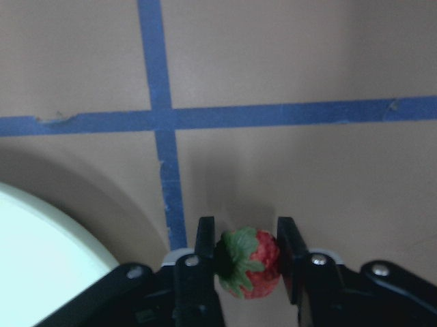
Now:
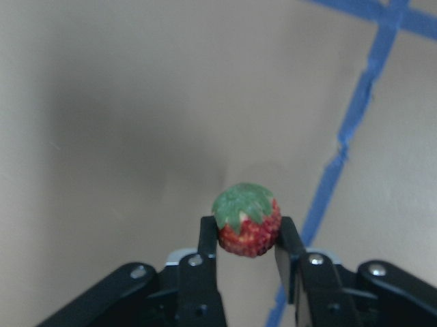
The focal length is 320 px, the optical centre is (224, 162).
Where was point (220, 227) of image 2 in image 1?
moved
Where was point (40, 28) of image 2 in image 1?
[339, 207]
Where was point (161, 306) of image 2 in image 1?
on the gripper
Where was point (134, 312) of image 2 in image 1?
on the gripper
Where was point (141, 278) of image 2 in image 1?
on the gripper
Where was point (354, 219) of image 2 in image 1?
out of view
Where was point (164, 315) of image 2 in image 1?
on the gripper
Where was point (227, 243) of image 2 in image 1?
moved
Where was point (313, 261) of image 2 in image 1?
on the gripper
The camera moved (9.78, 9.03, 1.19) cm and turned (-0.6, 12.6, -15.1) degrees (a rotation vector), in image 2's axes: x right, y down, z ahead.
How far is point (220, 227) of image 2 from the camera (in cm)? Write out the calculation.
Same point in image 1: it moved, so can't triangulate
Estimated depth ≈ 14.2 cm
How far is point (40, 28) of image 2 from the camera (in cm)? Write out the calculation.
Same point in image 1: (339, 207)
Lens distortion: small
Corrected for the turn = (339, 207) rotated by (0.6, -12.6, 15.1) degrees = (251, 220)
Parallax in x = 251 - 40 = 211 px
Pixels from centre = 251 - 224 = 27 px
Depth = (focal length * move right - pixels from centre * move ahead) / parallax = (320 * 9.78 - 27 * 1.19) / 211 = (3129.6 - 32.13) / 211 = 3097.47 / 211 = 14.7 cm
